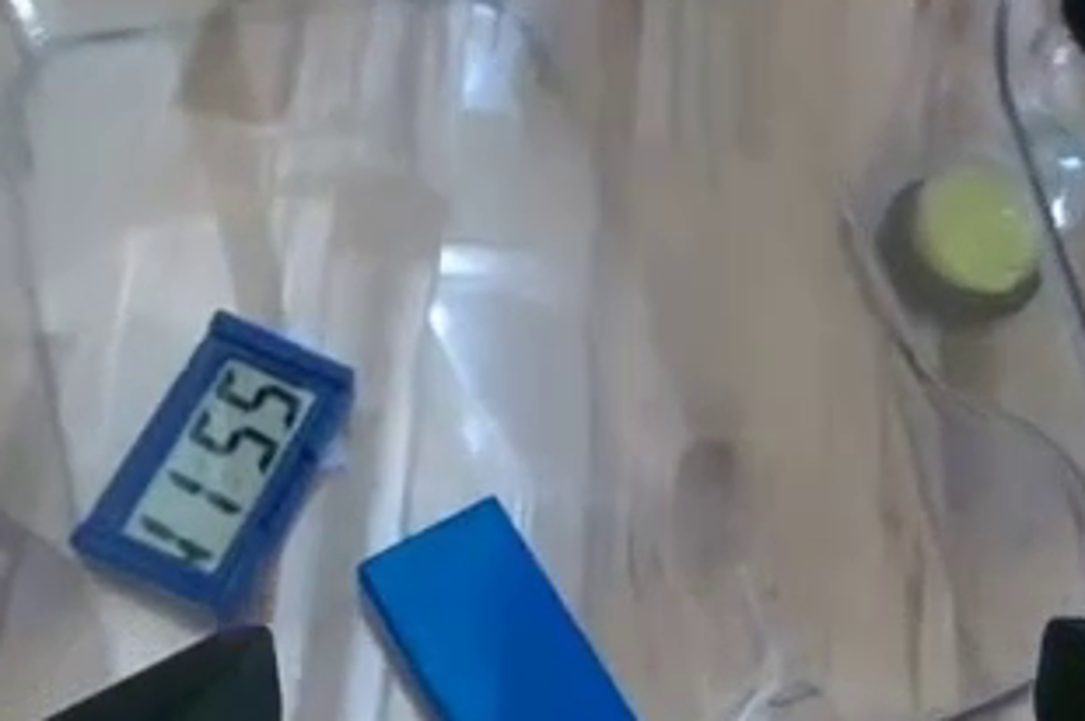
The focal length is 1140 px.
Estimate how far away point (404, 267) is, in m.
0.289
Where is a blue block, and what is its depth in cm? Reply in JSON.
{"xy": [502, 652], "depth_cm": 23.5}
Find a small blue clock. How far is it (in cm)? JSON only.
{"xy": [211, 463], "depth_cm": 24.2}
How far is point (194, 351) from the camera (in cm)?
25.1
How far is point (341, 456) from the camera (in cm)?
26.6
